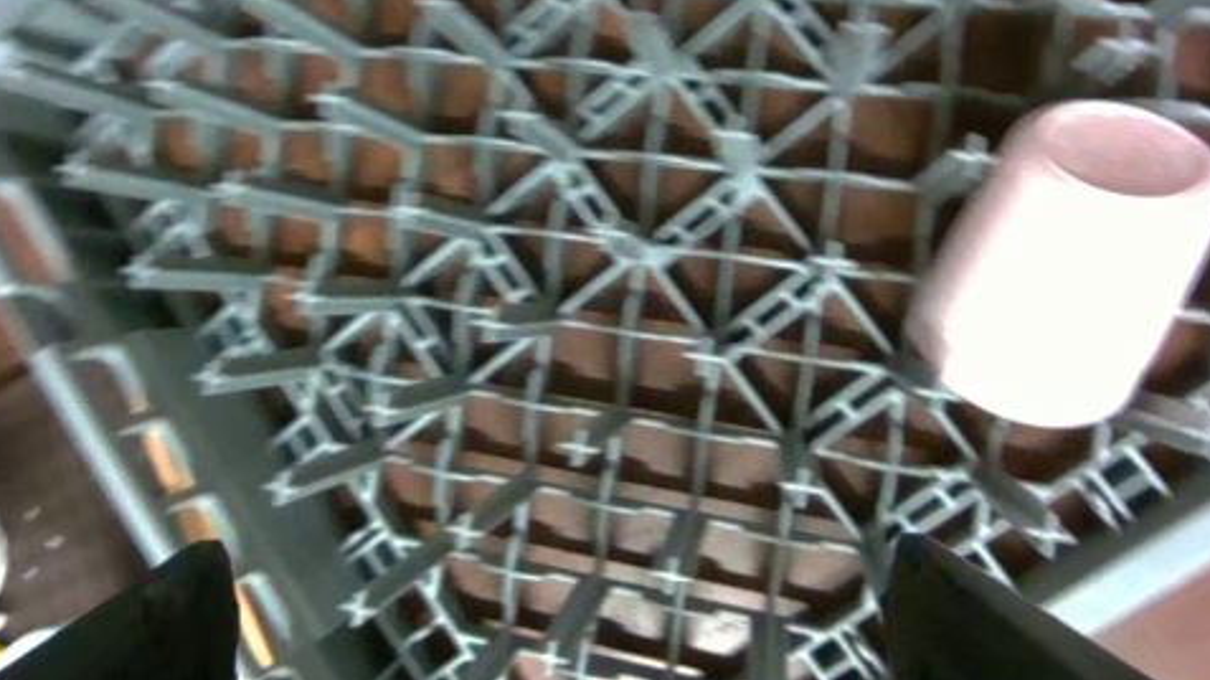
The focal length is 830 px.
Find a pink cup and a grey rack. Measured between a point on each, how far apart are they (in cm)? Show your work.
Pink cup: pixel (1071, 257), depth ≈ 24.1 cm
Grey rack: pixel (523, 310), depth ≈ 36.7 cm
Difference in the image plane ≈ 16.9 cm
Depth difference = 36.7 - 24.1 = 12.6 cm
Straight-line distance = √(difference in the image plane² + depth difference²) = √(16.9² + 12.6²) = 21.1 cm
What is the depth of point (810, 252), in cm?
33.9
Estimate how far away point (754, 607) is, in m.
0.35
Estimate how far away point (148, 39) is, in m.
0.42
